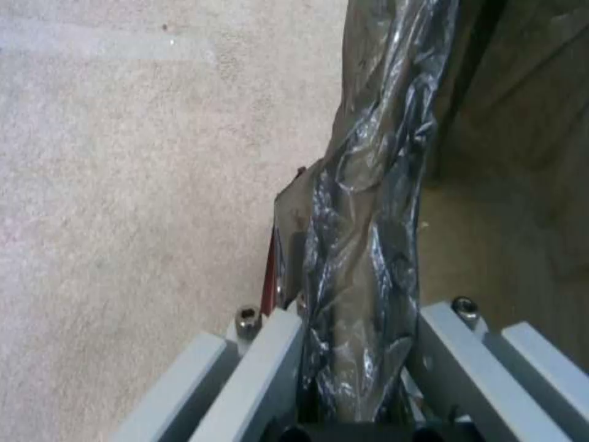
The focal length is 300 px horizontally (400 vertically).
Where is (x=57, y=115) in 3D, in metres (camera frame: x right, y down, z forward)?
(-0.320, -0.111, 0.401)

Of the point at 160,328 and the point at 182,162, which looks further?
the point at 182,162

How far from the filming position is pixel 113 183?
399 millimetres

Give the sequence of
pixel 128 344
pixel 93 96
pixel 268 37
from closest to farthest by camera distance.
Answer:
1. pixel 128 344
2. pixel 93 96
3. pixel 268 37

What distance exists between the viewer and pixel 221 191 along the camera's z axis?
0.46m

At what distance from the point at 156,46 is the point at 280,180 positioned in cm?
26.6

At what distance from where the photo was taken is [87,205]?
378mm

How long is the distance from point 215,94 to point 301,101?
164 millimetres

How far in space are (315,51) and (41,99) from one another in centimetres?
47.9

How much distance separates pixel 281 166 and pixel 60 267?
322 millimetres

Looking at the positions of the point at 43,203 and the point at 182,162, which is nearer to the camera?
the point at 43,203

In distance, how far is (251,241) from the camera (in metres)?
0.45

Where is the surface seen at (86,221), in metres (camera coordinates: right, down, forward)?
(-0.260, -0.003, 0.372)

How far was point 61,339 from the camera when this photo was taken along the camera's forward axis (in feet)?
1.05

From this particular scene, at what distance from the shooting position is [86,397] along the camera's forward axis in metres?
0.31

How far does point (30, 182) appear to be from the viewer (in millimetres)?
362

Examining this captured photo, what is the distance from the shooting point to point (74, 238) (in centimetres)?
36.0
